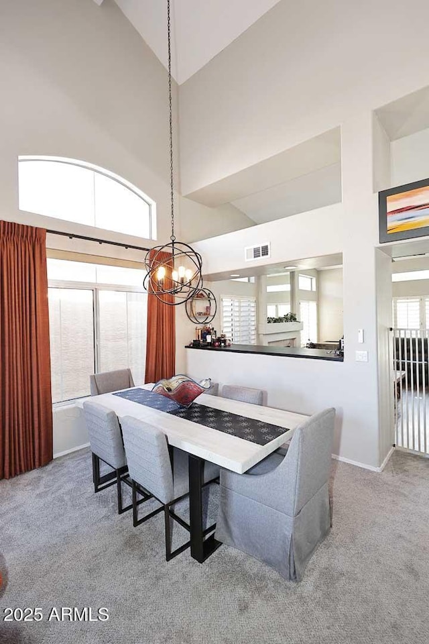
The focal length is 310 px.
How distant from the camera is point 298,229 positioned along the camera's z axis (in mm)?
3793

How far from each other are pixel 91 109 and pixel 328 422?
4.53 meters

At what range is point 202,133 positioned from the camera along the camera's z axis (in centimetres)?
481

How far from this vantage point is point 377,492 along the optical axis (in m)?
2.71

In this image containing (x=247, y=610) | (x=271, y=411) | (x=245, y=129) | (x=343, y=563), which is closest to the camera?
(x=247, y=610)

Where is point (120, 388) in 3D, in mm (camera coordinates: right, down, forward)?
(-1136, 810, 3787)

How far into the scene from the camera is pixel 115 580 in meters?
1.85

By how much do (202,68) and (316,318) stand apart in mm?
7155

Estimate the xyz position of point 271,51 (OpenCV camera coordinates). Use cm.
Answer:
(71, -334, 386)

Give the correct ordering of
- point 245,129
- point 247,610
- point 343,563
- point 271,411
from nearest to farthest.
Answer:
point 247,610 < point 343,563 < point 271,411 < point 245,129

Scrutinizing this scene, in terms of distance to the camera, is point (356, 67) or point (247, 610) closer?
point (247, 610)

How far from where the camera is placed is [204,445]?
78.7 inches

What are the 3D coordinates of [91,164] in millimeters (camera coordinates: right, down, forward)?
(-1593, -2036, 4039)

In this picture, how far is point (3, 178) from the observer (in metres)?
3.22

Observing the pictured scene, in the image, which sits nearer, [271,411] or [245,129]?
[271,411]

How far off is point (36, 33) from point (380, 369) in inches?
204

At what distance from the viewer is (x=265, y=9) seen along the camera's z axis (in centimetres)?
387

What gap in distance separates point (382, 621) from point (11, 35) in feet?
18.6

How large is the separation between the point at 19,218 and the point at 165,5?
3.47 m

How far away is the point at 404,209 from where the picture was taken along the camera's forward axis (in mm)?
2855

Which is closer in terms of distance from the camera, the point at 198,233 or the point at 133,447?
the point at 133,447

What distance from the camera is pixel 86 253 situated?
3926 mm

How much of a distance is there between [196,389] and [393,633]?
183 cm
